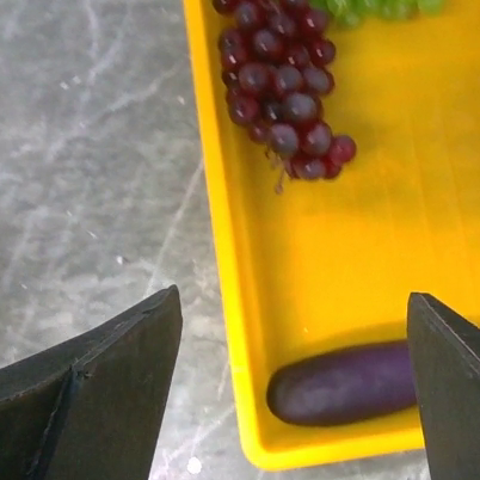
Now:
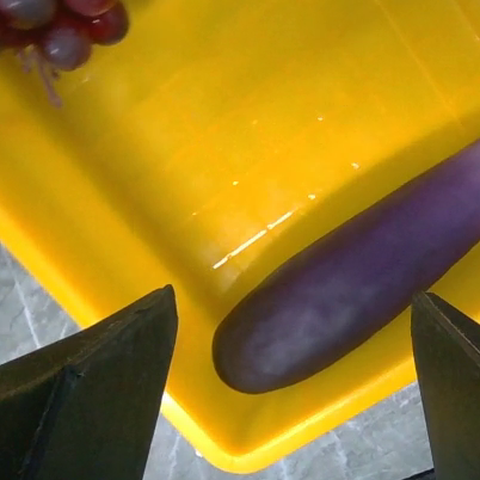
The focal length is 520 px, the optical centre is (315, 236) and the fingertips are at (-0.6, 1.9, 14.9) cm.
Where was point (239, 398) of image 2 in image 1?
[273, 420]
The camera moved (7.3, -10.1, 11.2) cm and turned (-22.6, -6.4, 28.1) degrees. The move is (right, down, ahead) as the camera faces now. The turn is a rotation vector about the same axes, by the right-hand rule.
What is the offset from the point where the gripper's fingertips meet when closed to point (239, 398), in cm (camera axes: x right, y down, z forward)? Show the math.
Same point in image 1: (273, 420)
Lens distortion: small
Corrected for the turn = (273, 420) rotated by (22.6, 6.4, -28.1) degrees = (369, 200)
Disparity in y = 200 - 398 = -198 px
Pixels from centre = 200 - 236 = -36 px
Depth = (focal length × move down - pixels from centre × move ahead) / disparity = (520 × (-10.1) - (-36) × 11.2) / (-198) = (-5252 - (-403.2)) / (-198) = -4848.8 / (-198) = 24.5 cm
Right of the camera = (x - centre x) × depth / focal length = (239 - 315) × 24.5 / 520 = -3.6 cm
Down from the camera = (y - centre y) × depth / focal length = (398 - 236) × 24.5 / 520 = 7.6 cm
Offset = (right, down, depth) - fingertips = (-3.6, 7.6, 24.5) - (-0.6, 1.9, 14.9) = (-3.0, 5.7, 9.6) cm
Is that point where the fingertips would close? no
